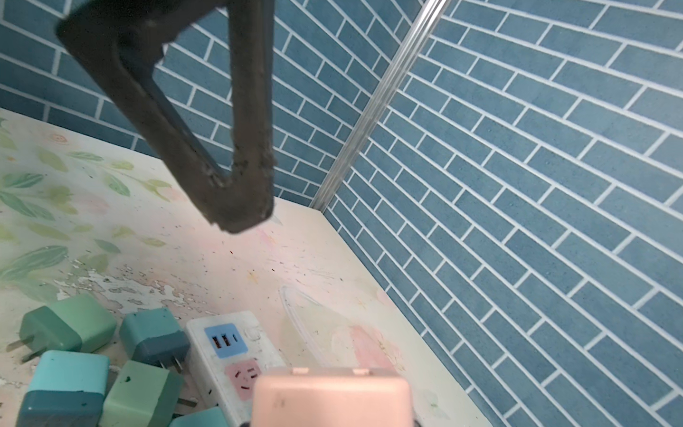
| the spot at pixel (x=332, y=3) camera distance | 68.0 cm. |
| the spot at pixel (x=4, y=280) camera distance | 24.7 cm. |
| the spot at pixel (x=542, y=199) camera distance | 57.4 cm. |
| the spot at pixel (x=80, y=335) camera distance | 22.0 cm. |
| the spot at pixel (x=172, y=220) camera distance | 45.5 cm. |
| the spot at pixel (x=598, y=200) camera distance | 52.4 cm. |
